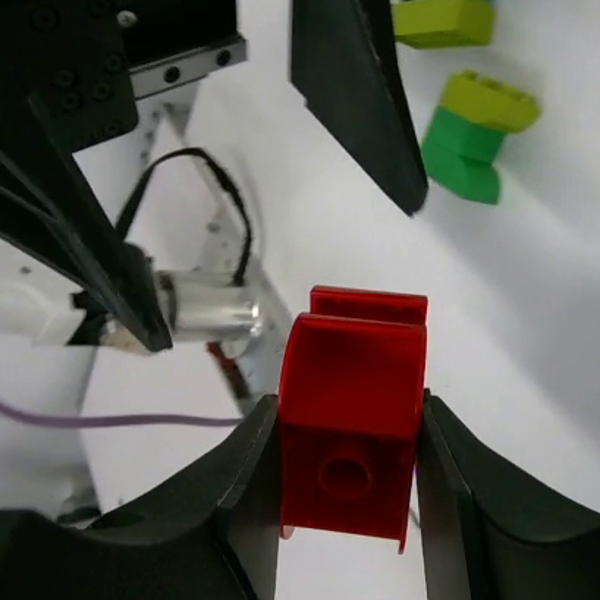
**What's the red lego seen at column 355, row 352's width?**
3 cm.

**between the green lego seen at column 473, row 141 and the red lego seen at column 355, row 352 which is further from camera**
The green lego.

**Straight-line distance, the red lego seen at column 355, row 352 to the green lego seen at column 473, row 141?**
22 cm.

